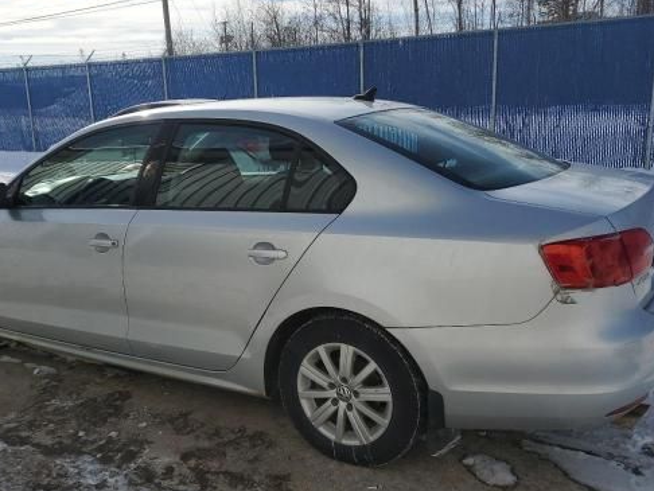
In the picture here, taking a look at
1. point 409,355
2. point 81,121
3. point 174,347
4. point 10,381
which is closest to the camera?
point 409,355

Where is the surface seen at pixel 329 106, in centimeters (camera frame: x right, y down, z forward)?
(1, -70, 356)

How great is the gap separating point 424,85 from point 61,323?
9.83 meters

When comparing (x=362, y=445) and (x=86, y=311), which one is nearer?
(x=362, y=445)

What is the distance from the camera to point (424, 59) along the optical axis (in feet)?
41.0

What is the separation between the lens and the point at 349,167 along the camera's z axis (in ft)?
9.95

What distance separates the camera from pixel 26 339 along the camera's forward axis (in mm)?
4184

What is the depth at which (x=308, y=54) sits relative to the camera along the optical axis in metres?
13.6

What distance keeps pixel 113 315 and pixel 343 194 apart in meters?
1.49

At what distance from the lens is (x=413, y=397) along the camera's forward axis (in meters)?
2.87

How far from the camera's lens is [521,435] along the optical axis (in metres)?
3.38

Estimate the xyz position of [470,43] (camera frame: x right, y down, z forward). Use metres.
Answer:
(2.39, -3.38, 12.00)

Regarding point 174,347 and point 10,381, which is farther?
point 10,381

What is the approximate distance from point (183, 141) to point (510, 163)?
1.61 meters

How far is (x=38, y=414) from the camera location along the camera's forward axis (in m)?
3.70

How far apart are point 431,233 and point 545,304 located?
497 mm

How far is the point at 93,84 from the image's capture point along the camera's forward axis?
1705 cm

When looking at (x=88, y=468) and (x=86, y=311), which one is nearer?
(x=88, y=468)

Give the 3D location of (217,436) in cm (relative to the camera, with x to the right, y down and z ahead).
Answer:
(-55, 95, 344)

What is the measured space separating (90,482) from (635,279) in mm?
2414

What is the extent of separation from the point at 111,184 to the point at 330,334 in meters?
1.58

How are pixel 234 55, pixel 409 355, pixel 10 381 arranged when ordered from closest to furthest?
pixel 409 355 < pixel 10 381 < pixel 234 55

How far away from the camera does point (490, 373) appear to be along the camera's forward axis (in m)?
2.72
